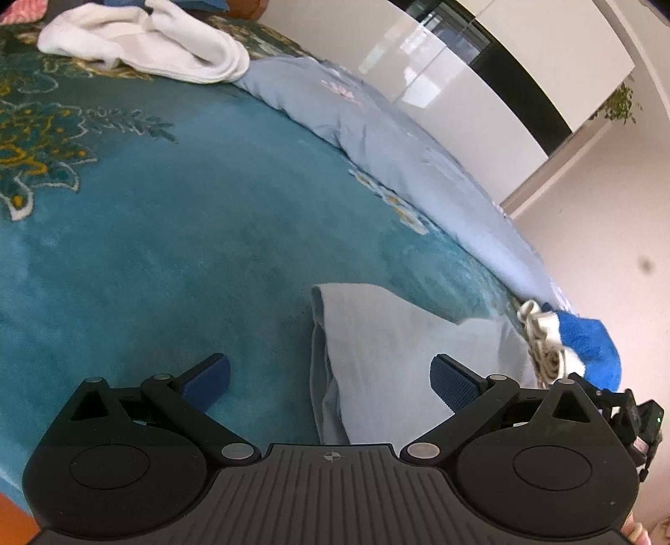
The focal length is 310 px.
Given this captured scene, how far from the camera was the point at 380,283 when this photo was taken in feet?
1.009

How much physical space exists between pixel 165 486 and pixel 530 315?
2.146ft

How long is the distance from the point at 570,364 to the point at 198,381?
22.63 inches

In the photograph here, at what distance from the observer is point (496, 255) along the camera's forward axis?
1.935 feet

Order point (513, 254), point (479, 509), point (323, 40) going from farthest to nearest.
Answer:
1. point (323, 40)
2. point (513, 254)
3. point (479, 509)

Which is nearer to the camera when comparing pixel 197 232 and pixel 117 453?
pixel 117 453

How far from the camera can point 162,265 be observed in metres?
0.164

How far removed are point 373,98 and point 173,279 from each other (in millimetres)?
1133

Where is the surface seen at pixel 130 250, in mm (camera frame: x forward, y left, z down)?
(154, 117, -21)

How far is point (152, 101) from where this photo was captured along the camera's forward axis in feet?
0.863

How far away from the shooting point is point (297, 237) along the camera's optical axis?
0.269m

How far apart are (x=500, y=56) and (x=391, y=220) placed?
73.24 inches

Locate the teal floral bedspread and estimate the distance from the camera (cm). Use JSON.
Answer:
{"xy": [168, 252], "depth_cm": 17.2}

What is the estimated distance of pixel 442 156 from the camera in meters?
0.976

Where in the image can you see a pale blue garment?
(390,356)

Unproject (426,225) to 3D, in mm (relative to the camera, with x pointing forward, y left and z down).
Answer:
(533, -169, -109)

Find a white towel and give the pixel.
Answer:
(147, 42)

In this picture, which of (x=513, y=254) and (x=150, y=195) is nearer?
(x=150, y=195)

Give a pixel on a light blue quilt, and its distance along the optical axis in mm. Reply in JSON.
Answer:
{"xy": [419, 168], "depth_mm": 535}

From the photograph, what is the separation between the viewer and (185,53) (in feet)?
1.084

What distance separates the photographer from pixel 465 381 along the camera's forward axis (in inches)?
4.11
